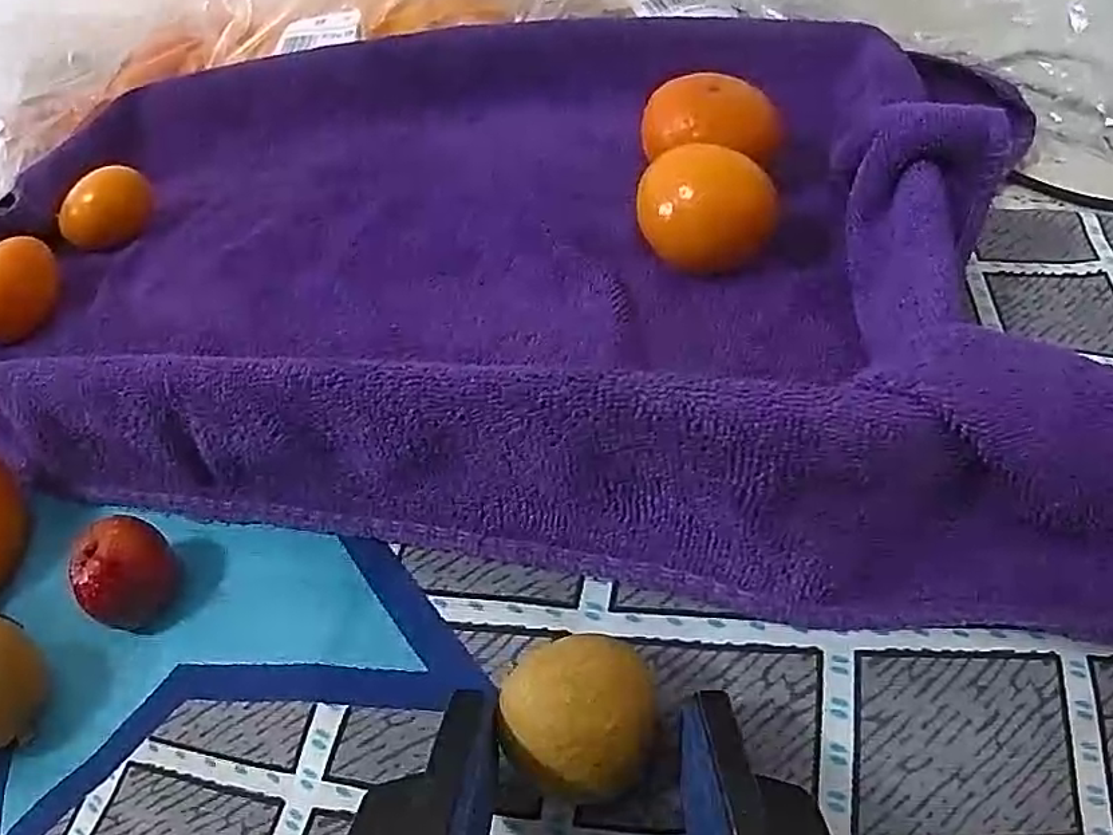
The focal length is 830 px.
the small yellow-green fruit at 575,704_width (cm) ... 2.2
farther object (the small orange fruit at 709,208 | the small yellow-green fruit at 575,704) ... small orange fruit
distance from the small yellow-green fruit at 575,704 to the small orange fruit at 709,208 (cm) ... 12.4
